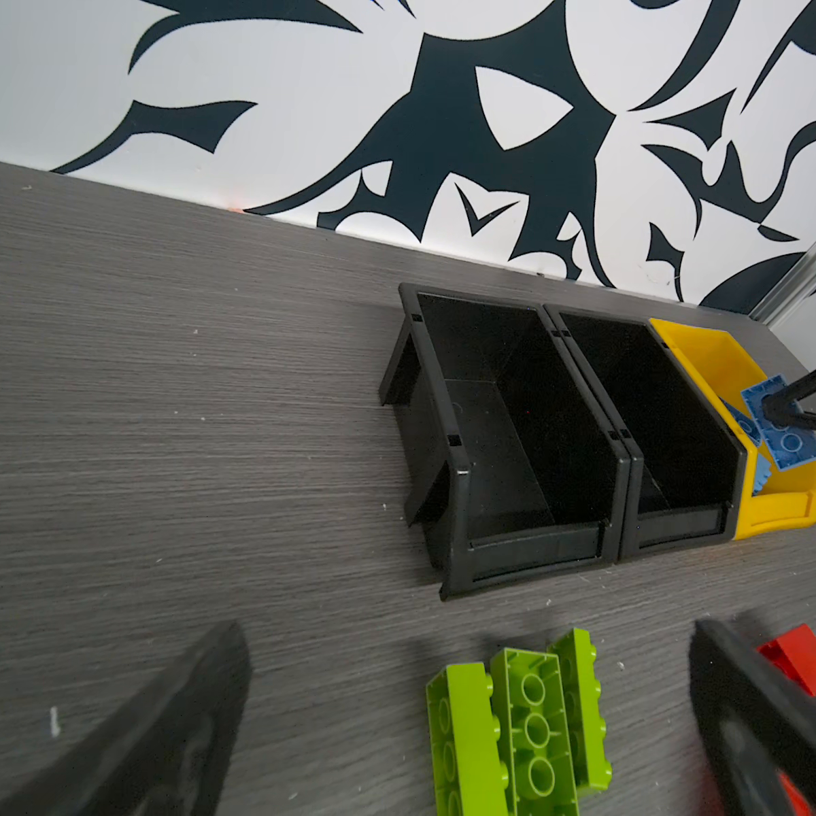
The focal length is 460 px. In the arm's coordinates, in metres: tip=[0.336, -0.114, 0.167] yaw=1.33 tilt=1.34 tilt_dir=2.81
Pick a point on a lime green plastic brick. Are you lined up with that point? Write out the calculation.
Lime green plastic brick: at (462, 723)
Going straight down, the gripper lands at: (327, 798)
Error right in the image ~ 0.047 m
Error up in the image ~ 0.021 m
Image right, in the arm's axes = (cos(yaw), sin(yaw)) = (cos(1.33), sin(1.33)) = (0.238, 0.971)
Image up, in the arm's axes = (-sin(yaw), cos(yaw)) = (-0.971, 0.238)
Move = error right * image right + error up * image up = 0.047 * (0.238, 0.971) + 0.021 * (-0.971, 0.238) = (-0.009, 0.051) m
Goal = tip + move = (0.336, -0.114) + (-0.009, 0.051) = (0.327, -0.063) m
Distance to move = sqrt((-0.009)**2 + 0.051**2) = 0.052 m
Lined up (within 0.02 m)? 0.052 >= 0.02, so no
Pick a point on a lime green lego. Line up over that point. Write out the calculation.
Lime green lego: at (525, 701)
Going straight down, the gripper lands at: (327, 798)
Error right in the image ~ 0.082 m
Error up in the image ~ 0.035 m
Image right, in the arm's axes = (cos(yaw), sin(yaw)) = (cos(1.33), sin(1.33)) = (0.238, 0.971)
Image up, in the arm's axes = (-sin(yaw), cos(yaw)) = (-0.971, 0.238)
Move = error right * image right + error up * image up = 0.082 * (0.238, 0.971) + 0.035 * (-0.971, 0.238) = (-0.014, 0.088) m
Goal = tip + move = (0.336, -0.114) + (-0.014, 0.088) = (0.322, -0.026) m
Distance to move = sqrt((-0.014)**2 + 0.088**2) = 0.089 m
Lined up before the move (within 0.02 m)? 0.089 >= 0.02, so no
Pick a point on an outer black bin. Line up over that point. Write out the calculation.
Outer black bin: at (517, 454)
Going straight down, the gripper lands at: (327, 798)
Error right in the image ~ 0.104 m
Error up in the image ~ 0.201 m
Image right, in the arm's axes = (cos(yaw), sin(yaw)) = (cos(1.33), sin(1.33)) = (0.238, 0.971)
Image up, in the arm's axes = (-sin(yaw), cos(yaw)) = (-0.971, 0.238)
Move = error right * image right + error up * image up = 0.104 * (0.238, 0.971) + 0.201 * (-0.971, 0.238) = (-0.170, 0.149) m
Goal = tip + move = (0.336, -0.114) + (-0.170, 0.149) = (0.166, 0.035) m
Distance to move = sqrt((-0.170)**2 + 0.149**2) = 0.226 m
Lined up before the move (within 0.02 m)? 0.226 >= 0.02, so no
